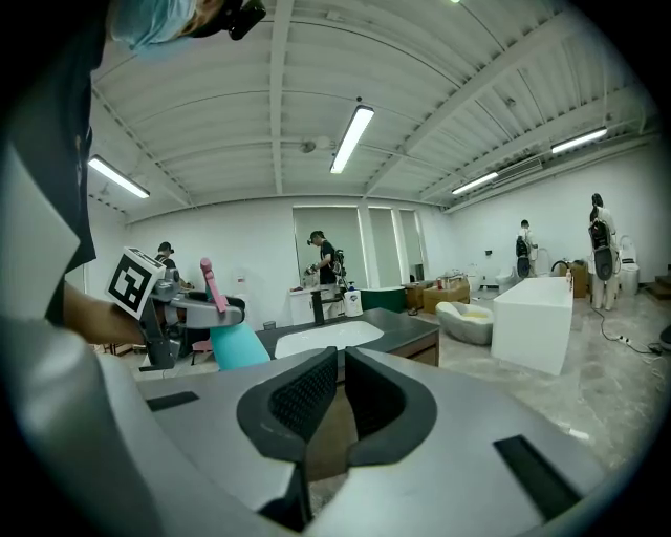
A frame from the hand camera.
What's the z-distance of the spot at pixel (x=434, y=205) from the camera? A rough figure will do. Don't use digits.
four hundred thirty-five centimetres
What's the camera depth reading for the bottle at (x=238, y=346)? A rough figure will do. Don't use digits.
twenty centimetres
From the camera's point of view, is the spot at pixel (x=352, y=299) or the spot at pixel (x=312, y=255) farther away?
the spot at pixel (x=312, y=255)
